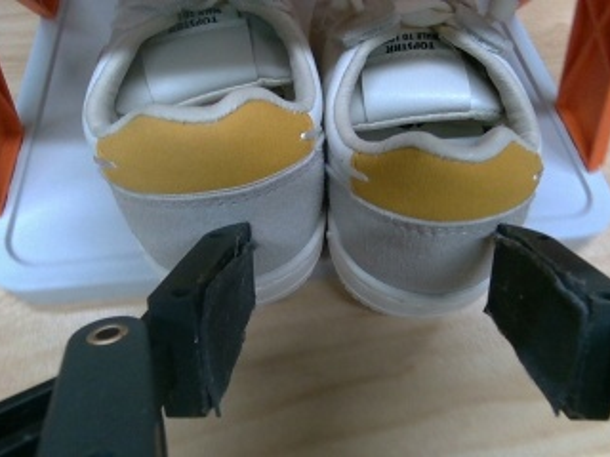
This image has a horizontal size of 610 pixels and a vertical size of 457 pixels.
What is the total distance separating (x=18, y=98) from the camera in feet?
0.59

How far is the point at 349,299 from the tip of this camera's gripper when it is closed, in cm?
4.5

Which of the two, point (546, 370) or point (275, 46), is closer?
point (546, 370)

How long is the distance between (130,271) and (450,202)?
11.1 centimetres

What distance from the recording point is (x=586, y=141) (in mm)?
169

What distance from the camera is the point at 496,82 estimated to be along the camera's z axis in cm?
9.3

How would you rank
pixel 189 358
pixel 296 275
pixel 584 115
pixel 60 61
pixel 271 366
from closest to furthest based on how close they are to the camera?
1. pixel 189 358
2. pixel 296 275
3. pixel 271 366
4. pixel 584 115
5. pixel 60 61

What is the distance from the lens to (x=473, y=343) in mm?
145

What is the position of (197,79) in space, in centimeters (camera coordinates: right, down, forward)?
(-2.4, -3.4, 9.4)

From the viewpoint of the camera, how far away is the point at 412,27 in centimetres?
9.7

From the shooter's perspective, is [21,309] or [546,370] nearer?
[546,370]

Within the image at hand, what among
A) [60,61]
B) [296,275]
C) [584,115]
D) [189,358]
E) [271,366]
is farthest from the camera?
[60,61]

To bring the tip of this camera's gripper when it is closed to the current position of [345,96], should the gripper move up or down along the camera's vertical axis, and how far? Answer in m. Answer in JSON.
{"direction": "up", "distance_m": 0.038}

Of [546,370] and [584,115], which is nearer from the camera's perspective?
[546,370]

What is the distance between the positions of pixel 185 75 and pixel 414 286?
0.07m

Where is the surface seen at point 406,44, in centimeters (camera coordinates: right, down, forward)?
(2.5, -4.5, 9.8)

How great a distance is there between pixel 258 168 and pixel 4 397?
4.71 inches

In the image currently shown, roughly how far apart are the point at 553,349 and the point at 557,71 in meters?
0.20

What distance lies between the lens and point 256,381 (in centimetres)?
13.9

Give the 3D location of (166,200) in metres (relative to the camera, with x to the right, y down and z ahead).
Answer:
(-0.028, -0.006, 0.086)

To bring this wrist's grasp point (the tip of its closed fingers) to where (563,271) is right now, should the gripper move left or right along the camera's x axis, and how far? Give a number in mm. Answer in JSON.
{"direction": "right", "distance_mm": 28}

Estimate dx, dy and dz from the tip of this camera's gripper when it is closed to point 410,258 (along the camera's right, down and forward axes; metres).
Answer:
(0.007, -0.001, -0.019)

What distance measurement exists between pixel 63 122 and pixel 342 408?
15.8 centimetres

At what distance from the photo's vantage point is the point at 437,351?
14.4cm

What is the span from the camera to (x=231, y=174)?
8.5 cm

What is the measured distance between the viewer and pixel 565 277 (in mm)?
69

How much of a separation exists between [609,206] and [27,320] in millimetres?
223
